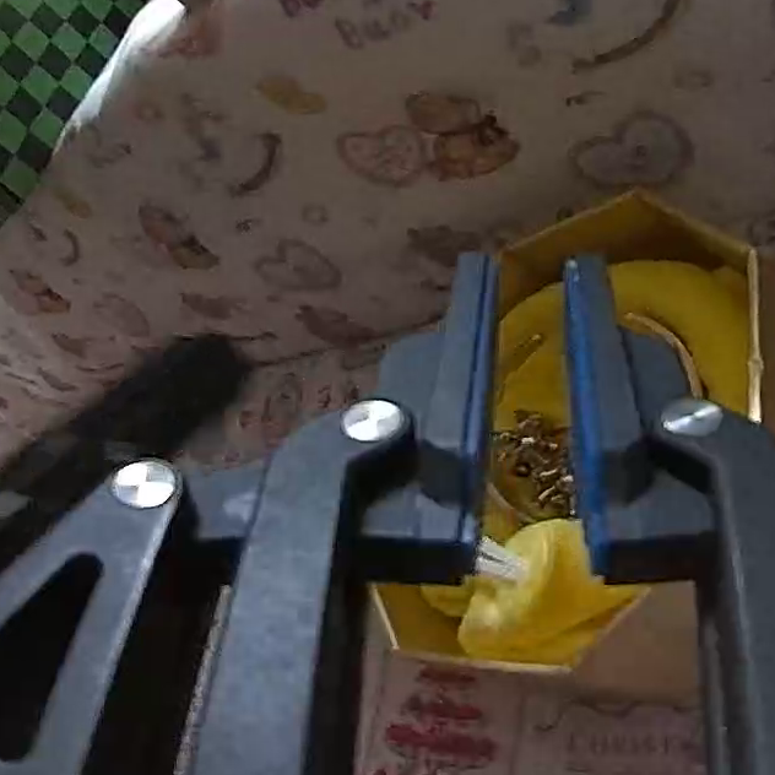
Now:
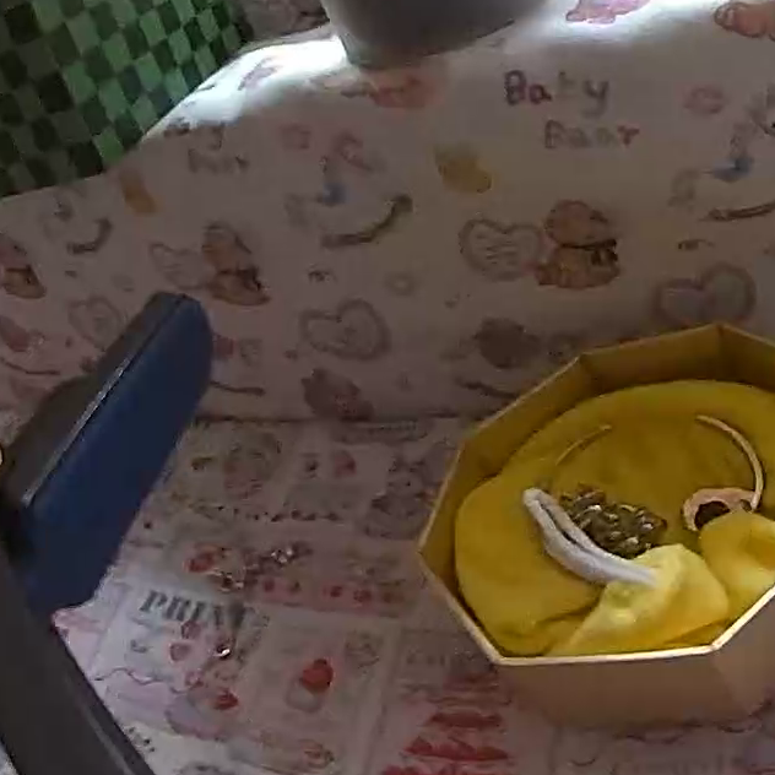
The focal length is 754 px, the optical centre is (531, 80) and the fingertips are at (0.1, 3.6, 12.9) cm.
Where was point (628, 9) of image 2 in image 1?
out of view
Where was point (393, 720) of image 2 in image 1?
[392, 675]
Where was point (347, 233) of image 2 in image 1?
[244, 181]
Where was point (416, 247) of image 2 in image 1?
[307, 176]
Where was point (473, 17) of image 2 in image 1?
out of view
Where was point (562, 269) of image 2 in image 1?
[455, 159]
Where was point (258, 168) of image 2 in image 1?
[139, 149]
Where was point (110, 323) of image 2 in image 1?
[128, 312]
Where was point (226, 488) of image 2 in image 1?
[264, 441]
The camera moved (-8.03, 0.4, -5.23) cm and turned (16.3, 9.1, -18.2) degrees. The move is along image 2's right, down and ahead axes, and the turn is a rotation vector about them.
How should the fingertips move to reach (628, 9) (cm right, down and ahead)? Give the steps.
Match in image 1: out of view, so can't triangulate
Depth ≈ 22.4 cm
Right of the camera = (x - centre x) * depth / focal length = (628 - 531) * 22.4 / 754 = 2.9 cm
Down from the camera = (y - centre y) * depth / focal length = (9 - 80) * 22.4 / 754 = -2.1 cm
Offset = (right, down, depth) - fingertips = (2.9, -2.1, 22.4) - (0.1, 3.6, 12.9) = (2.8, -5.7, 9.5) cm
Is that point where the fingertips would close? no
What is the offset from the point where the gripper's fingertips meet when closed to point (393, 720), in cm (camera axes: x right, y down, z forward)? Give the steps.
Match in image 1: (392, 675)
Lens distortion: too large to triangulate
Depth ≈ 15.2 cm
Right of the camera ≈ -3.9 cm
Down from the camera ≈ 18.0 cm
Offset = (right, down, depth) - fingertips = (-3.9, 18.0, 15.2) - (0.1, 3.6, 12.9) = (-4.0, 14.4, 2.3) cm
Is that point where the fingertips would close? no
